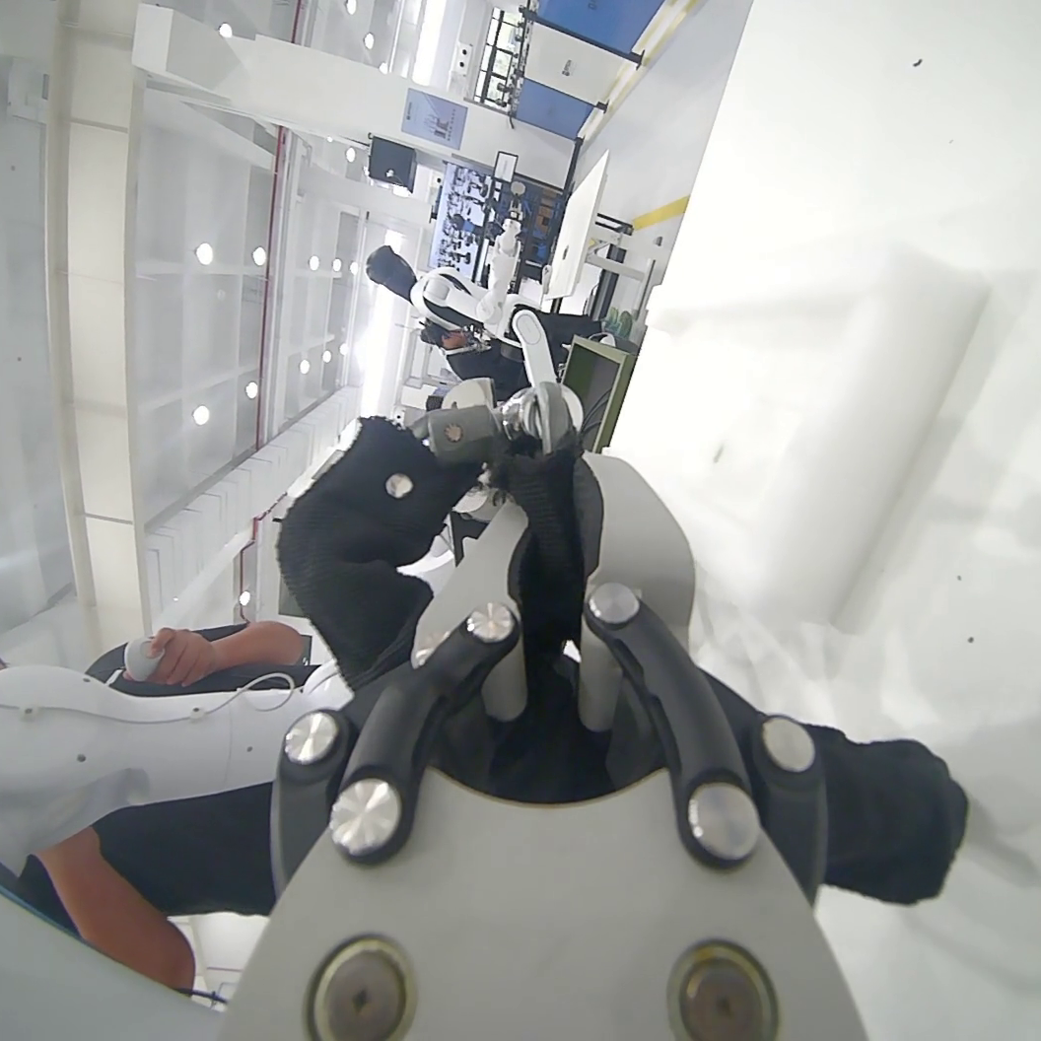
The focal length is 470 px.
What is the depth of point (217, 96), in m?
3.610
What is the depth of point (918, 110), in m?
0.217
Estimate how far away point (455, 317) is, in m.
2.191
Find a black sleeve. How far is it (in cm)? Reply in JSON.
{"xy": [345, 540], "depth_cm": 11.1}
